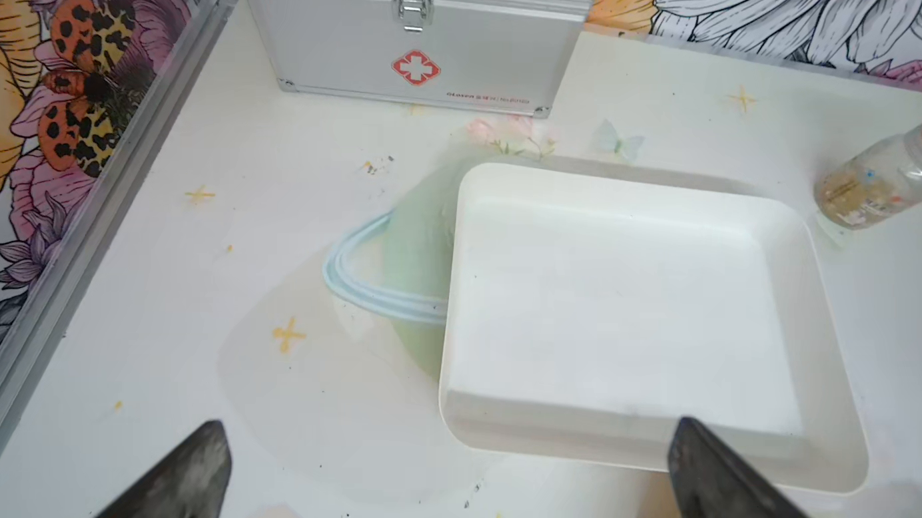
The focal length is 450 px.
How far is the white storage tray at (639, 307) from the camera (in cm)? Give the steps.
Actual span ≈ 27.6 cm
Edge pixels: (449, 301), (839, 349)
Span in pixels = sqrt((839 - 449)^2 + (349 - 301)^2) = 393 px
Depth = focal length * actual span / span in pixels = 450 * 27.6 / 393 = 31.6 cm
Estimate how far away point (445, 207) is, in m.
0.38
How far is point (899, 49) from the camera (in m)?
0.47
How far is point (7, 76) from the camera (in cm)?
32.1
